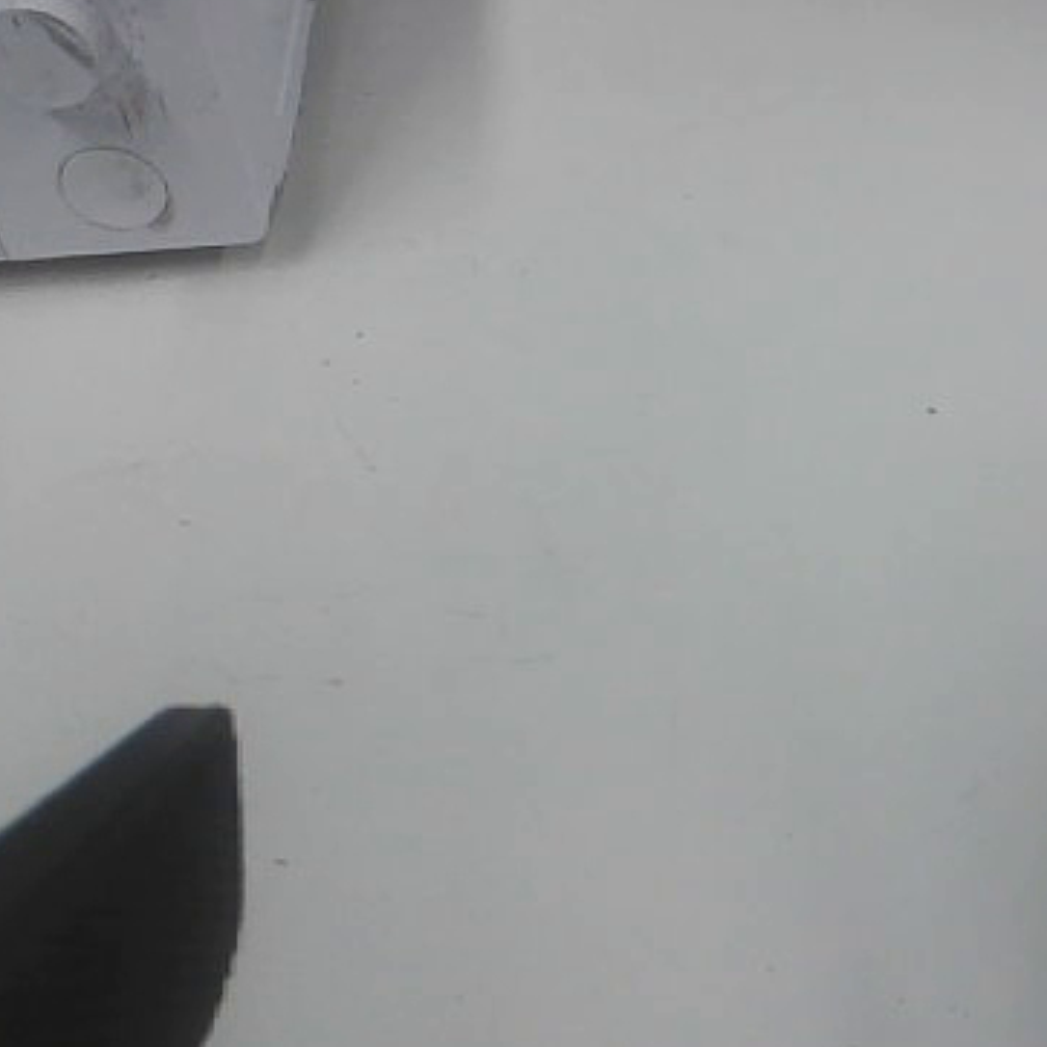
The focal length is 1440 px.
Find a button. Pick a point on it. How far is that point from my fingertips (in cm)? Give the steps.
Where the fingertips would meet: at (655, 807), depth: about 12.0 cm
Button: at (117, 189), depth: about 50.3 cm
Forward = object depth - fingertip depth = 50.3 - 12.0 = 38.3 cm
Right of the fingertips: about -18.6 cm
Down from the fingertips: about -11.5 cm
Straight-line distance = sqrt(forward^2 + right^2 + down^2) = sqrt(38.3^2 + (-18.6)^2 + (-11.5)^2) = 44.1 cm
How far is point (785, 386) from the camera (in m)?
0.496
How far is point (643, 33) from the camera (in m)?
0.640
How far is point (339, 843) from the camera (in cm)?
39.0
